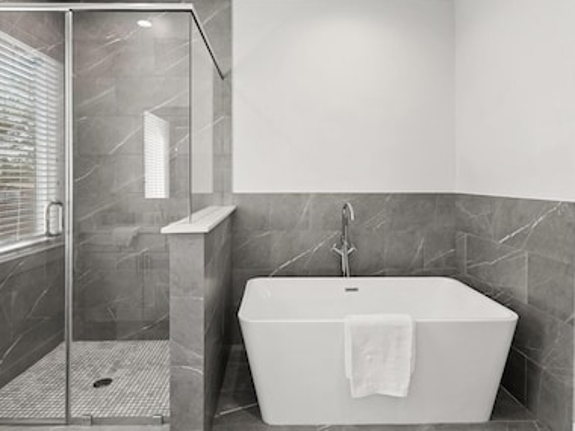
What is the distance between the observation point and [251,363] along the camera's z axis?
8.08 ft

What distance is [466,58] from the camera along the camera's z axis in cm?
330

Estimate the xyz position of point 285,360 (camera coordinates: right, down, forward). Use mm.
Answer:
(-17, 724, 2423)

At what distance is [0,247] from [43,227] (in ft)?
0.75

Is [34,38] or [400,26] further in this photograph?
[400,26]

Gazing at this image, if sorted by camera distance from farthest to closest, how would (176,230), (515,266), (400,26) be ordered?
(400,26)
(515,266)
(176,230)

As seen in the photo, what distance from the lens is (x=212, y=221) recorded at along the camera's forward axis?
2422 millimetres

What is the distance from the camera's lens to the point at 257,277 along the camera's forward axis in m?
3.50

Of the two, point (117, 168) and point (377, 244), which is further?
point (377, 244)

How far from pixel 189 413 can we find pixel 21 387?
849 millimetres

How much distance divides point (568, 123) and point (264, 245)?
2106 millimetres

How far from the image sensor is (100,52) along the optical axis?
83.3 inches

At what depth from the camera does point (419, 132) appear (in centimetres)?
353

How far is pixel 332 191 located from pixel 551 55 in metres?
1.68

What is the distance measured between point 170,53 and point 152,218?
819 mm

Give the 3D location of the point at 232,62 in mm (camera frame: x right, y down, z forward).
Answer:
(-422, -1160, 3401)

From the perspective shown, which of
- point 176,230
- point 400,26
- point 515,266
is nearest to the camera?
point 176,230

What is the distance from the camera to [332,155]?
138 inches

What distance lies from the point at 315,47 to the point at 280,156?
866 millimetres

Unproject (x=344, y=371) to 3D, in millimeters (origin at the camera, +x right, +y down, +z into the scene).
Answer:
(282, 778, 2441)

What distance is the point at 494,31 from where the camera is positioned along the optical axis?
2.90m

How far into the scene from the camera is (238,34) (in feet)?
11.1

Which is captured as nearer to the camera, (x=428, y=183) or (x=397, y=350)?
(x=397, y=350)
